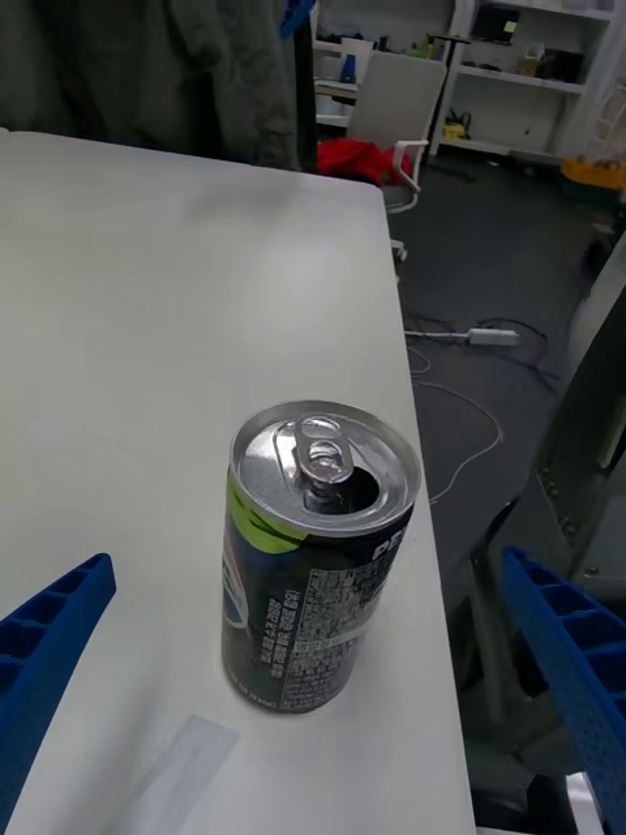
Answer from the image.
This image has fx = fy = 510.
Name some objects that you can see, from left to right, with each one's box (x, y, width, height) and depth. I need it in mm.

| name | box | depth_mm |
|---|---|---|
| dark green jacket | [0, 0, 297, 168] | 838 |
| clear plastic strip | [106, 716, 133, 119] | 156 |
| black soda can | [222, 401, 198, 313] | 131 |
| red cloth | [317, 138, 95, 49] | 2365 |
| blue bottle | [340, 55, 16, 29] | 3067 |
| white office chair | [347, 52, 99, 209] | 2320 |
| white power strip | [404, 327, 118, 20] | 2168 |
| white shelf | [441, 138, 72, 17] | 4687 |
| white shelf | [458, 65, 126, 30] | 4184 |
| orange basket | [561, 159, 65, 31] | 4377 |

